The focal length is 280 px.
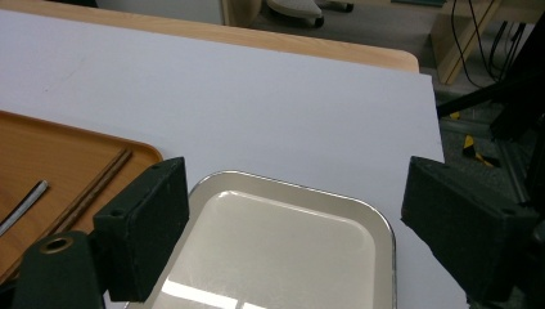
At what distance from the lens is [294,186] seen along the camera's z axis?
216 millimetres

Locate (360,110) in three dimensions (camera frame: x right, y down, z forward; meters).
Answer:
(0.096, -0.048, 0.304)

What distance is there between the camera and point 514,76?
101.2 cm

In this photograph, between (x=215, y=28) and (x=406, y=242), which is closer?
(x=406, y=242)

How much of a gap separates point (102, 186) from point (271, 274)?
15.6 centimetres

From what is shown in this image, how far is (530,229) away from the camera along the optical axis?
0.202ft

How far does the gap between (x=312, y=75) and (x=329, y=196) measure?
7.38 inches

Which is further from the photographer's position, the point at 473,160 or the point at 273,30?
the point at 273,30

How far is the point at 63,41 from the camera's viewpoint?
401mm

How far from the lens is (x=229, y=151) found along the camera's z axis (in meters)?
0.263

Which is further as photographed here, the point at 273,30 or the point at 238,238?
the point at 273,30

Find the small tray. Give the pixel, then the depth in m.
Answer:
[283,251], 0.200 m

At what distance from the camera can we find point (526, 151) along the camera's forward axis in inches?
42.61

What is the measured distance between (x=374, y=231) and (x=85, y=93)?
1.110 feet

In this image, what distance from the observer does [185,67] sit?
357mm

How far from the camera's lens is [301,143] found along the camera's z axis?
270 millimetres

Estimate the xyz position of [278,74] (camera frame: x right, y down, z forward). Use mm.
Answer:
(8, -100, 348)

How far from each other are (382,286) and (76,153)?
10.86 inches
